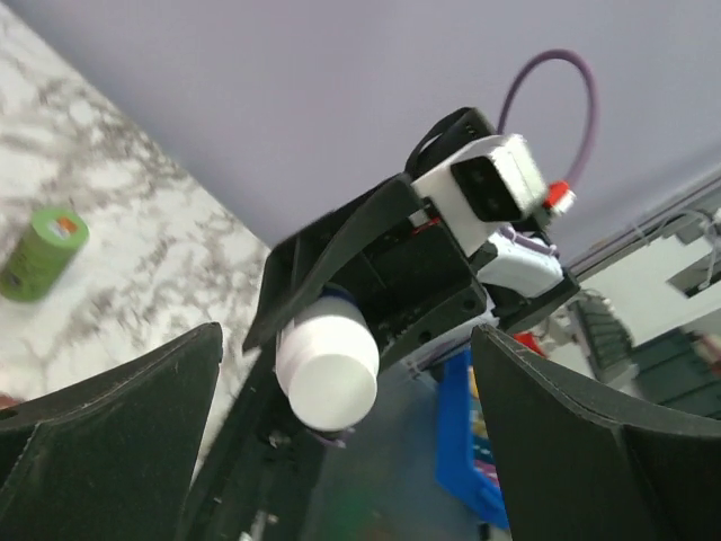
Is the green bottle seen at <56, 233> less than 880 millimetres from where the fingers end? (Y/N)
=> Y.
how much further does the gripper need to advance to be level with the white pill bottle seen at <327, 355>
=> Roughly 12 millimetres.
